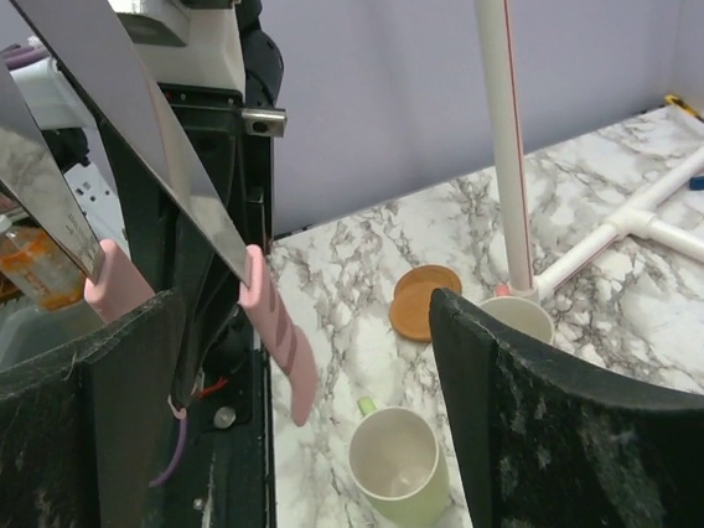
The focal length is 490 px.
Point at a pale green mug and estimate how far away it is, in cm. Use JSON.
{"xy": [396, 453], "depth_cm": 47.5}
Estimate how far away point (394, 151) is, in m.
0.828
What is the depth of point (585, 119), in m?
0.831
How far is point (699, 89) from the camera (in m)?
0.746
